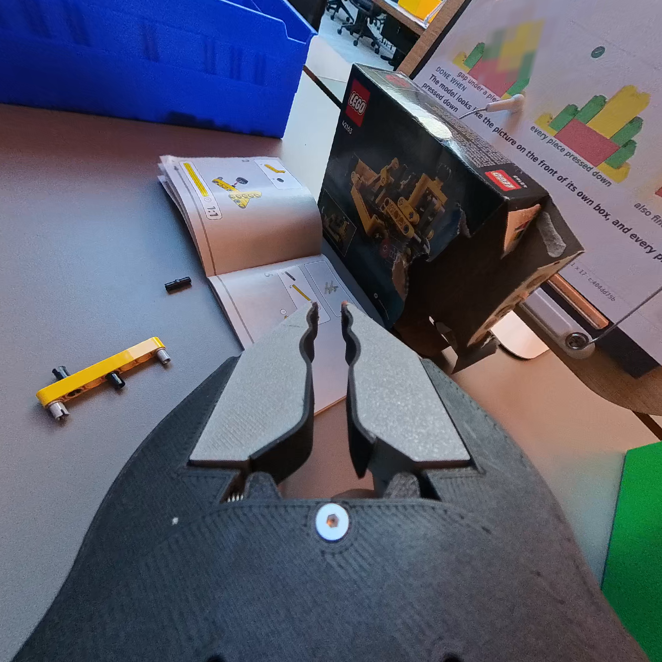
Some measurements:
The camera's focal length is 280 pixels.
Estimate the distance from the camera to point (x=574, y=401).
1: 11.9 cm
2: 25.8 cm
2: 25.8 cm

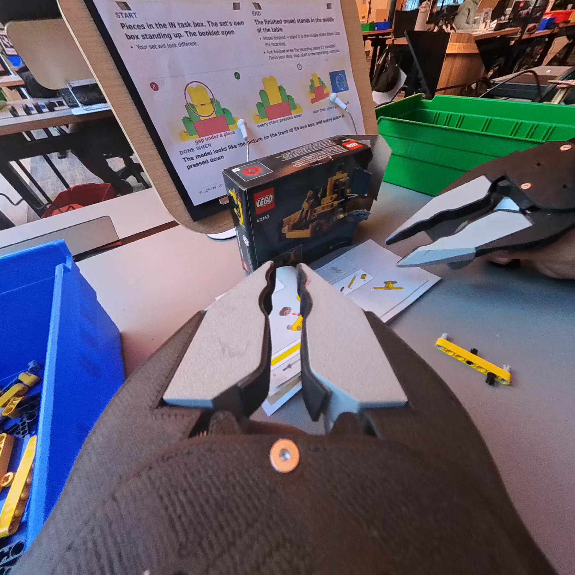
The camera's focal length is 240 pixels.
Estimate the distance from the camera to the green bin at pixel (x=466, y=134).
1: 17.9 cm
2: 32.6 cm
2: 32.6 cm

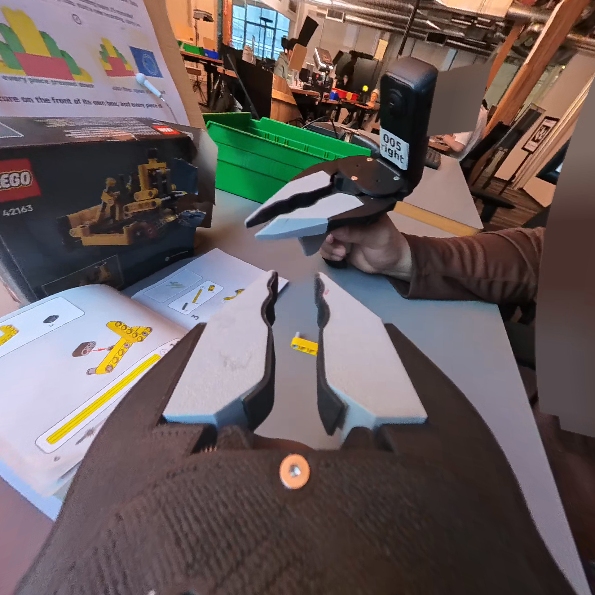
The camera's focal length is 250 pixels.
Estimate the distance from the camera to the green bin at pixel (x=273, y=154).
1: 38.3 cm
2: 21.7 cm
1: 38.3 cm

